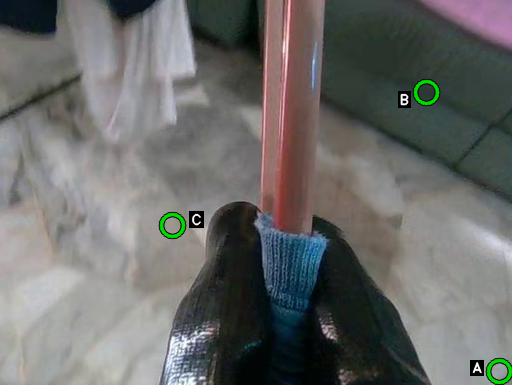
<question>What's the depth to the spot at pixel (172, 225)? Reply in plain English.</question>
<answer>The scene depth at the spot at pixel (172, 225) is 34.9 inches.</answer>
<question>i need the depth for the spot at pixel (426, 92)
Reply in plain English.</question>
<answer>The z-distance from the camera to the spot at pixel (426, 92) is 37.0 inches.</answer>
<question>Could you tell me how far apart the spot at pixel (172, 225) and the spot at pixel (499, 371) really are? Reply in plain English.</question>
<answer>The 3D distance between the spot at pixel (172, 225) and the spot at pixel (499, 371) comes to 32.1 inches.</answer>
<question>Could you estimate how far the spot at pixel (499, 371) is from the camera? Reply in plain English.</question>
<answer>The spot at pixel (499, 371) is at a depth of 31.8 inches.</answer>
